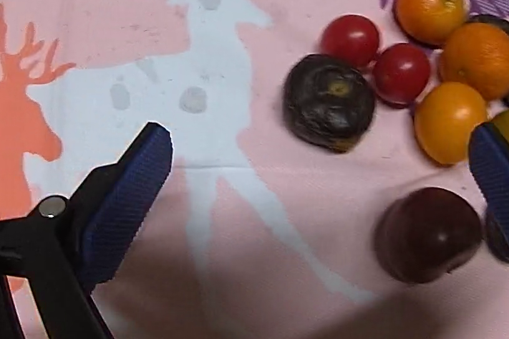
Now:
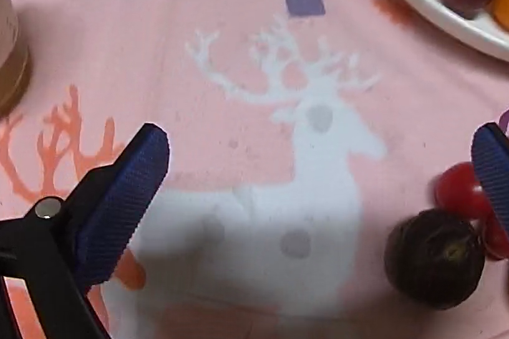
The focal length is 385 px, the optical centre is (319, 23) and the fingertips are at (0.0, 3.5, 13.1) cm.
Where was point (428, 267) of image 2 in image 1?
[315, 102]
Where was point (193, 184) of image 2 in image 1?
[101, 62]
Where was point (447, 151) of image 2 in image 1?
[330, 18]
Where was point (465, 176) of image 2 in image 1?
[342, 26]
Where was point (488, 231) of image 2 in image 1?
[377, 77]
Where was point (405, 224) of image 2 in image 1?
[291, 71]
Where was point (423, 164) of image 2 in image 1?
[307, 29]
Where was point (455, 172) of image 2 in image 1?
[334, 25]
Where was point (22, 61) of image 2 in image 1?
out of view
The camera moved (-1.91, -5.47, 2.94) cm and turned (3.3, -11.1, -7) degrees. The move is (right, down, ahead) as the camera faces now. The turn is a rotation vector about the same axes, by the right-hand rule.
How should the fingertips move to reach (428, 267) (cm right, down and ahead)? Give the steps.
Same point in image 1: (315, 102)
Lens distortion: too large to triangulate
Depth ≈ 12.7 cm
Right of the camera ≈ 4.4 cm
Down from the camera ≈ 9.8 cm
From the fingertips = (right, down, depth) − fingertips = (4.4, 9.8, 12.7) − (0.0, 3.5, 13.1) = (4.4, 6.3, -0.4) cm
Between the fingers? no
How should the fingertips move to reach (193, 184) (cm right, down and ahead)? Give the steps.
Same point in image 1: (101, 62)
Lens distortion: too large to triangulate
Depth ≈ 15.7 cm
Right of the camera ≈ -5.7 cm
Down from the camera ≈ 7.3 cm
From the fingertips = (right, down, depth) − fingertips = (-5.7, 7.3, 15.7) − (0.0, 3.5, 13.1) = (-5.7, 3.8, 2.6) cm
Between the fingers? no
